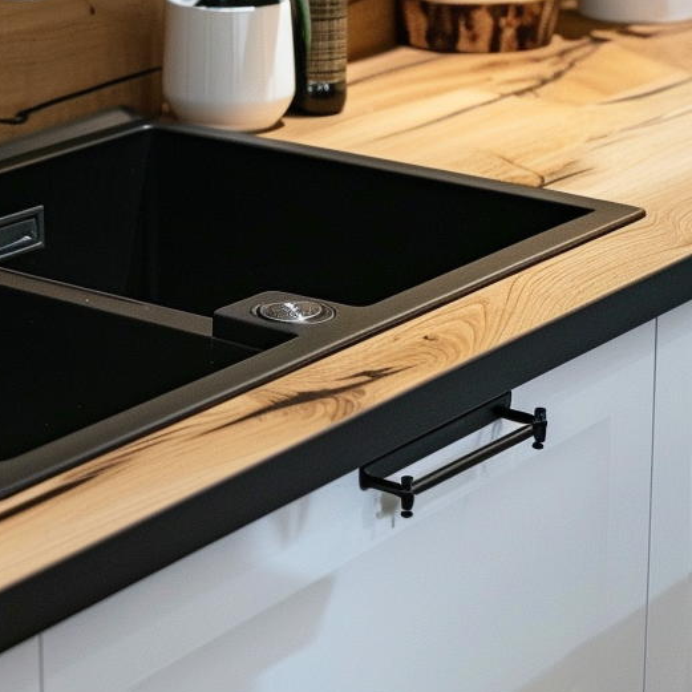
The tree bark coaster at (478, 17) and the white vase at (227, 63) are 1.1 feet apart.
